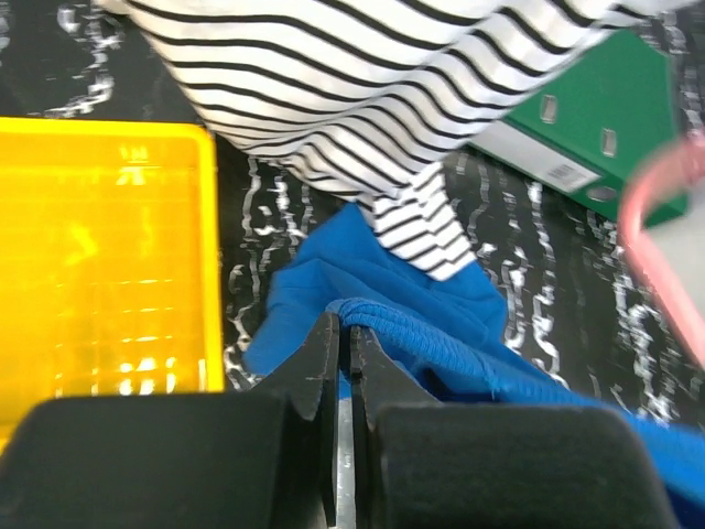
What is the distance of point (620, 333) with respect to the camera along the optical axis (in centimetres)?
51.1

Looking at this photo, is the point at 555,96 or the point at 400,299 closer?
the point at 400,299

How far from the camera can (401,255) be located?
0.432 meters

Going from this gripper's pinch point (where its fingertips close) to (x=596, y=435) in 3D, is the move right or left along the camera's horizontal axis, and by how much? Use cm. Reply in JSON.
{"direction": "right", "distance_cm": 2.0}

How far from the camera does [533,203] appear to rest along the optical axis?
0.510 m

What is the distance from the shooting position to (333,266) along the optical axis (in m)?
0.398

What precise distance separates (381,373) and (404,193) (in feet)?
1.143

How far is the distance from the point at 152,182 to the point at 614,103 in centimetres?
51.5

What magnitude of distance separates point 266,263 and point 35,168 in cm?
21.5

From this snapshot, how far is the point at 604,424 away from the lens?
0.109ft

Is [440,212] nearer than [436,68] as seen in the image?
No

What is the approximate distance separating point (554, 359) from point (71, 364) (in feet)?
1.574

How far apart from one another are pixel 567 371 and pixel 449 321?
7.06 inches

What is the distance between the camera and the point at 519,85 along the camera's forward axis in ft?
0.818

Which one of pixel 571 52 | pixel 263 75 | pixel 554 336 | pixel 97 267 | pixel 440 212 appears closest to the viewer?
pixel 571 52

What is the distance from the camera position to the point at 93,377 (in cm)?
35.8

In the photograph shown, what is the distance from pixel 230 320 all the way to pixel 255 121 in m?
0.183

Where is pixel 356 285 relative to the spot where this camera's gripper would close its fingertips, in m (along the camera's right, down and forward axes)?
(0.004, -0.003, 0.246)

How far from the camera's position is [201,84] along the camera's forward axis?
28.0cm

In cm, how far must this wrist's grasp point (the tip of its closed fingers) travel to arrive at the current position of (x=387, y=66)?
16.7

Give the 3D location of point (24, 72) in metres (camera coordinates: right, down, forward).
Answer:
(-0.300, -0.179, 0.387)

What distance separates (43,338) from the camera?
353 millimetres

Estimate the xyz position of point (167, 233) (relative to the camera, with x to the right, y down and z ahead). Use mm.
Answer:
(-171, -33, 393)

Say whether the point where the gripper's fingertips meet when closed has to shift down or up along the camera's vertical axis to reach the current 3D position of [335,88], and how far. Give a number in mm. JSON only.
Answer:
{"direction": "up", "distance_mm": 131}

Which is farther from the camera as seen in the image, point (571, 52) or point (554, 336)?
point (554, 336)

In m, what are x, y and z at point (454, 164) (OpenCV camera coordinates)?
(0.114, -0.119, 0.490)

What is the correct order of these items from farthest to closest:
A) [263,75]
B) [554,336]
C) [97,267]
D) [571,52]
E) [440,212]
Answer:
1. [554,336]
2. [440,212]
3. [97,267]
4. [263,75]
5. [571,52]
